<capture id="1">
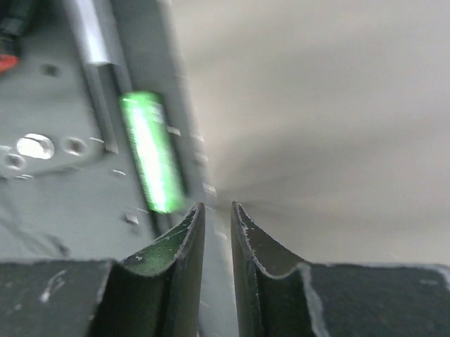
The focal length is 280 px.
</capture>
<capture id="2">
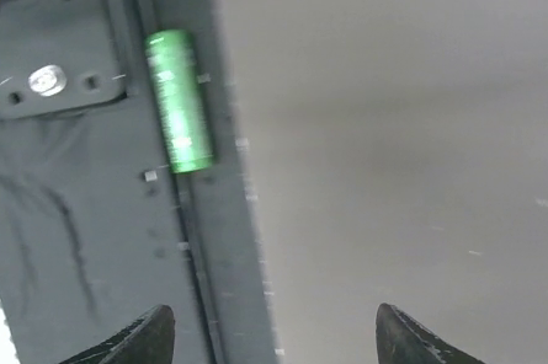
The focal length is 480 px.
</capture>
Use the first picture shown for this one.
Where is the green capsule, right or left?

left

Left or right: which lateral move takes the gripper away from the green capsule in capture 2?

right

